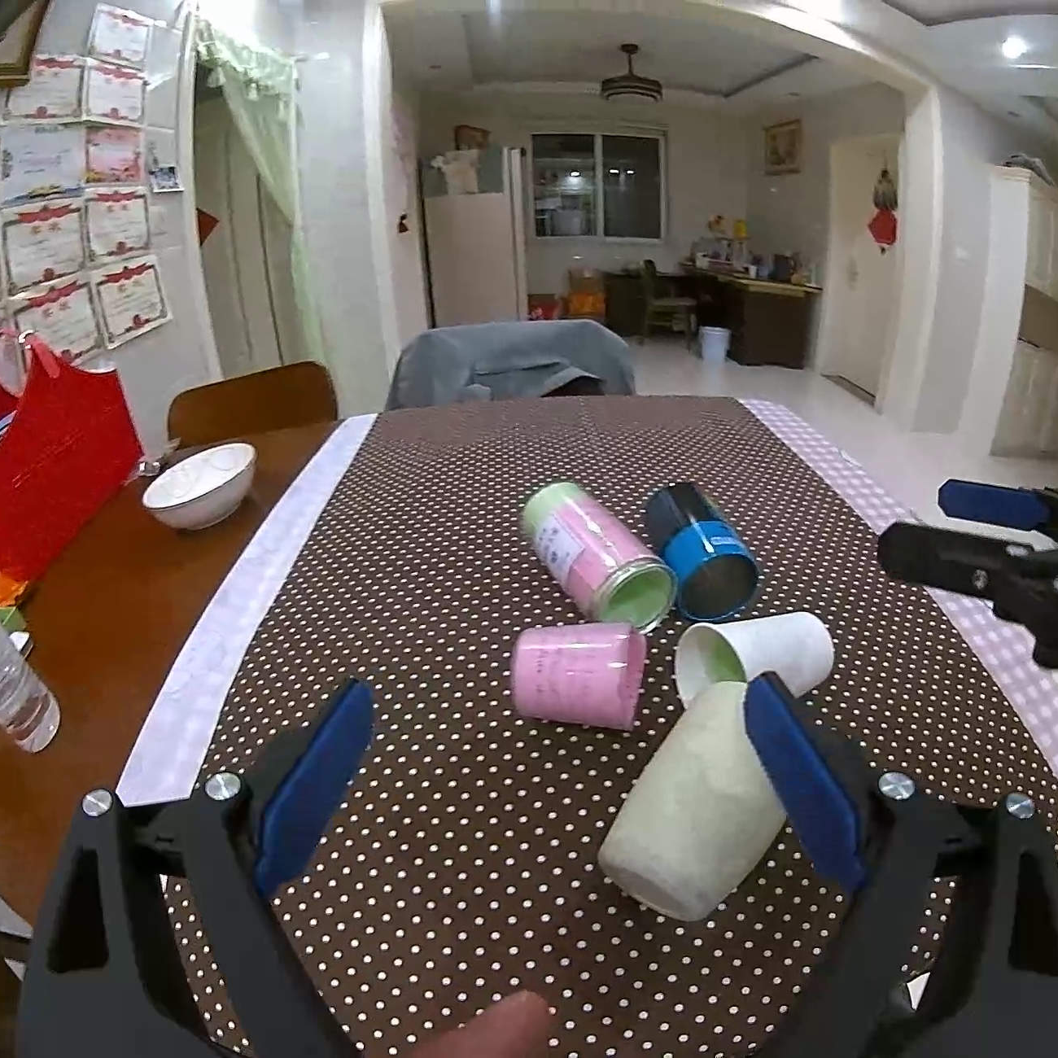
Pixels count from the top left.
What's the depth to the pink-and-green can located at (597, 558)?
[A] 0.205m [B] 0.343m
B
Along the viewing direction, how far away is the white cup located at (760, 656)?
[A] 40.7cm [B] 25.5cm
B
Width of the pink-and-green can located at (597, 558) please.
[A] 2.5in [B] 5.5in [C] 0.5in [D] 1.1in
A
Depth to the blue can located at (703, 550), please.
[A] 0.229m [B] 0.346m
B
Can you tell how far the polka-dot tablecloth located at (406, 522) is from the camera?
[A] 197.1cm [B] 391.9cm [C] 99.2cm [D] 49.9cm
D
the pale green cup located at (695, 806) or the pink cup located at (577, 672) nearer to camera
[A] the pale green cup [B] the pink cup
A
